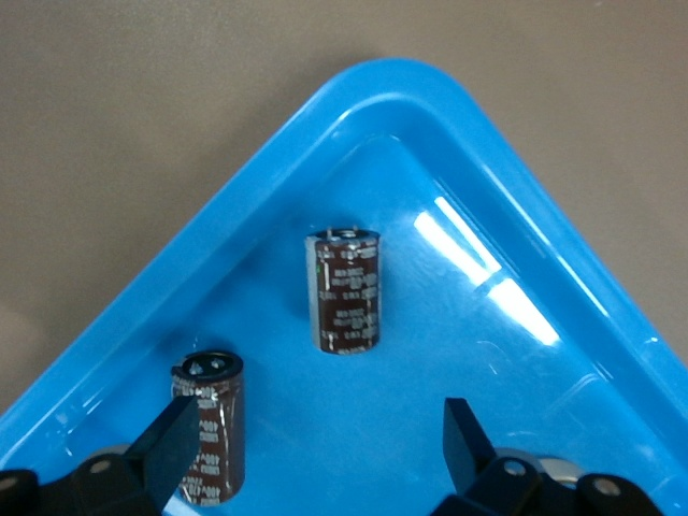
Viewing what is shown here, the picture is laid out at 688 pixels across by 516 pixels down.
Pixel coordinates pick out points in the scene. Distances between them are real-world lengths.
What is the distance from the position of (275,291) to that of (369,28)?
114mm

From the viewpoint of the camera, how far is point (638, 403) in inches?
8.20

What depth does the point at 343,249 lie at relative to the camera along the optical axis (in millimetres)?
154

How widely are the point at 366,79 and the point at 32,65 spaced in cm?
12.8

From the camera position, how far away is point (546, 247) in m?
0.162

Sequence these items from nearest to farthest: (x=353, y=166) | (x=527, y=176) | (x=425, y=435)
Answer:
(x=527, y=176)
(x=353, y=166)
(x=425, y=435)

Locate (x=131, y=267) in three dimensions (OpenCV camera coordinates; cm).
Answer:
(-9.3, 0.2, 17.9)

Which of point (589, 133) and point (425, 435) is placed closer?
point (589, 133)

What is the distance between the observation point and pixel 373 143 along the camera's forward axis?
17.1cm

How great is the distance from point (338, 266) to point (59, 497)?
0.337ft

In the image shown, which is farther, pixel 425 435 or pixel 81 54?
pixel 425 435

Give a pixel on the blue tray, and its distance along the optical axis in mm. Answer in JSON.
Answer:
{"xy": [269, 182], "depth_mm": 143}

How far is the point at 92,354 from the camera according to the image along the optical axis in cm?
15.4

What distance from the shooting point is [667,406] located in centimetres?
19.0

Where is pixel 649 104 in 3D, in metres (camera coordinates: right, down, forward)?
(0.129, -0.067, 0.176)

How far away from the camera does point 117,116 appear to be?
16.4cm

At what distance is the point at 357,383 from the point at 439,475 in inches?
2.79

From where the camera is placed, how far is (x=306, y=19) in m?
0.160
